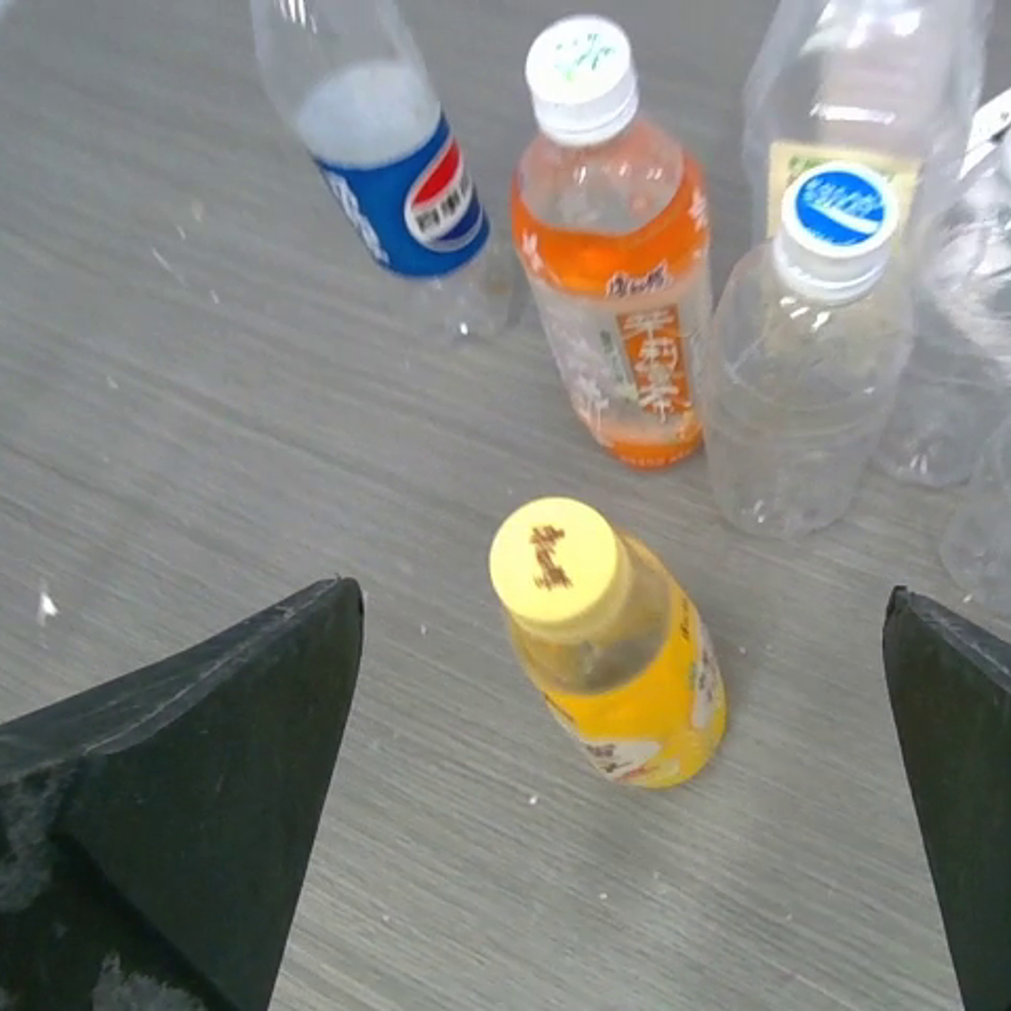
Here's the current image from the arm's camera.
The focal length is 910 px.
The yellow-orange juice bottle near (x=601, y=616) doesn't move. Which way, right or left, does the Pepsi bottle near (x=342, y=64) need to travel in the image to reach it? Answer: right
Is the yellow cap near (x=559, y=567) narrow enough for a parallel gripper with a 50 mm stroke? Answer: yes
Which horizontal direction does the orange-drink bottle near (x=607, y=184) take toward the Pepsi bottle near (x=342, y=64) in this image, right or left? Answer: left
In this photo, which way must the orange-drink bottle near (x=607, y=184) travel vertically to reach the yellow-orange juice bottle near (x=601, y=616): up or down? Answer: down
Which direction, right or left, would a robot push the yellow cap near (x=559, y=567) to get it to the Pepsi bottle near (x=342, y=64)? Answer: left
